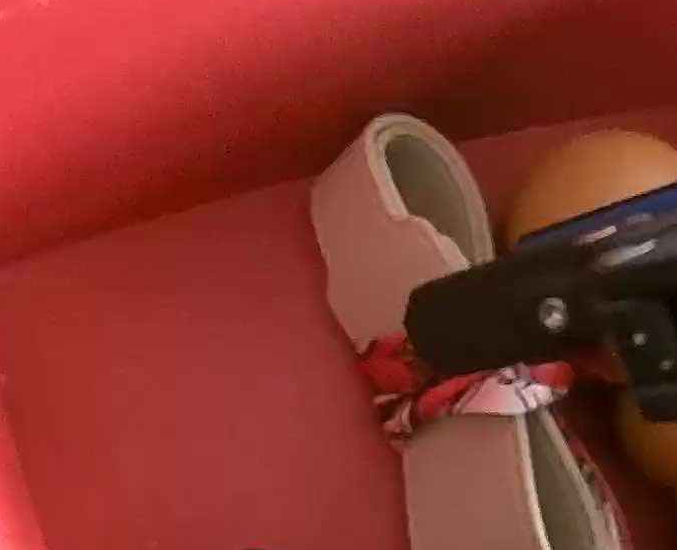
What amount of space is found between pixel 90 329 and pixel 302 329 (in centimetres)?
6.0

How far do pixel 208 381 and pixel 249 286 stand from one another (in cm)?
2.9

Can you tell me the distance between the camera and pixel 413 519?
19.0 centimetres

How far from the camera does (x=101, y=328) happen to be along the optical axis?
0.657 ft

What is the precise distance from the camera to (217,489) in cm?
19.2

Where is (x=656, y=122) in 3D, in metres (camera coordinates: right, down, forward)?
(0.112, -0.058, 0.249)

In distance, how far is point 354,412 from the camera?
0.203 m

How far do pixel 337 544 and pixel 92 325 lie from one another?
90 mm

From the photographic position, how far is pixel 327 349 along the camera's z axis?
20.7 cm

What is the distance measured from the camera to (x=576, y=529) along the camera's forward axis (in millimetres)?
170

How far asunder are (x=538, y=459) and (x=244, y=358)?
0.083 m

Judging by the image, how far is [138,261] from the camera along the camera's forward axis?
0.678 ft

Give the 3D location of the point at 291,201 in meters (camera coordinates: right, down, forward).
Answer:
(-0.014, -0.021, 0.218)

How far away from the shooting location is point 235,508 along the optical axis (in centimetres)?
19.1

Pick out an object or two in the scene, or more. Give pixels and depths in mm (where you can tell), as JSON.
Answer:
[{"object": "red box", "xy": [175, 48]}, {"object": "orange gourd", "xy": [593, 167], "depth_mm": 196}, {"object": "beige strap", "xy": [478, 510], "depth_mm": 174}, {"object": "patterned ribbon", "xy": [478, 398], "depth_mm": 174}]
